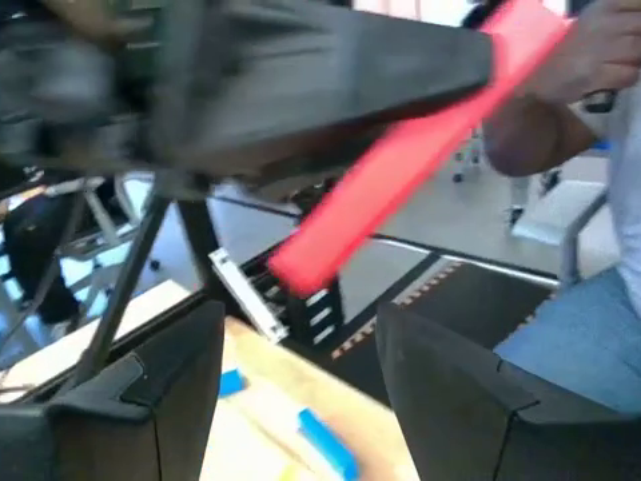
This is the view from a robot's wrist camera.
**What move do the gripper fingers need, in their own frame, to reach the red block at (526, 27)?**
right: 5.7 cm / up: 7.0 cm / forward: 2.4 cm

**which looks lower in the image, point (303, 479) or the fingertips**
point (303, 479)

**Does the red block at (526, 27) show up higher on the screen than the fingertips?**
yes

